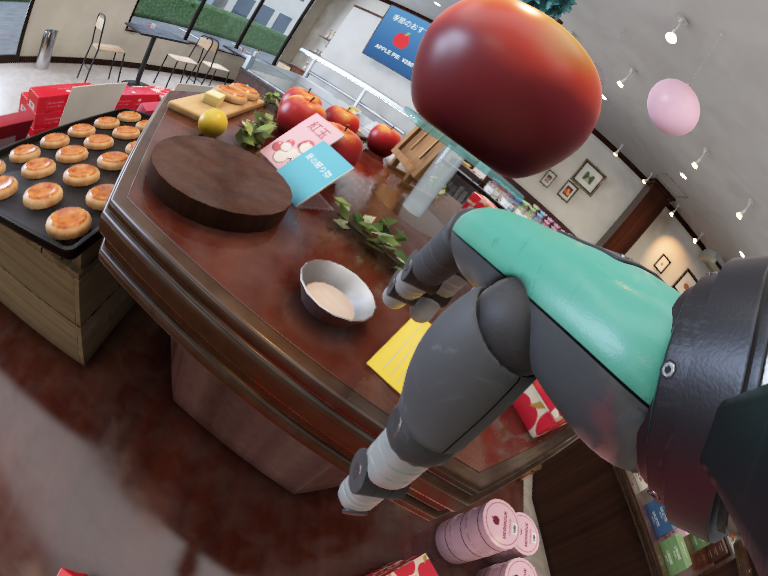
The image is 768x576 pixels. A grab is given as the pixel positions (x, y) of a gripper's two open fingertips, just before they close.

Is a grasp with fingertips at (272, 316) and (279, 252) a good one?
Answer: No

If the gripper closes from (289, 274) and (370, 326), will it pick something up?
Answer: Yes

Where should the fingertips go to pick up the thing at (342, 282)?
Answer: [[289, 272], [371, 328]]

